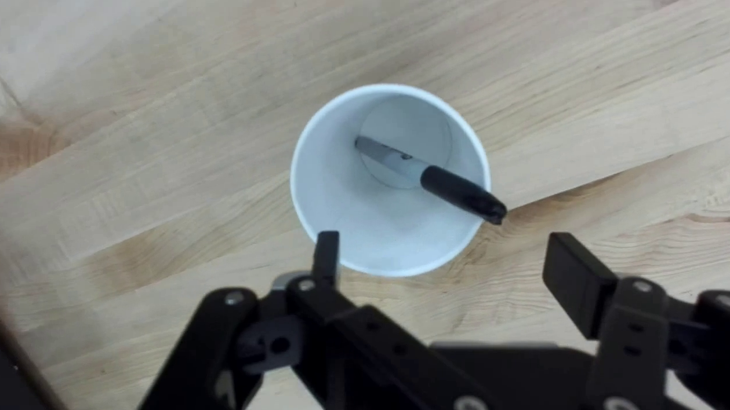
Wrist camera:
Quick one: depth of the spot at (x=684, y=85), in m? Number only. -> 0.250
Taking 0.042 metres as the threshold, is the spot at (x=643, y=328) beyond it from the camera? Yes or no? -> Yes
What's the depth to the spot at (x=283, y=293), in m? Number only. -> 0.121
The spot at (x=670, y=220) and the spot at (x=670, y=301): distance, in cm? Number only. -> 19.5
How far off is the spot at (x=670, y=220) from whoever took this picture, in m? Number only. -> 0.277
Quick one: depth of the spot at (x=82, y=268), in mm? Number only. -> 377
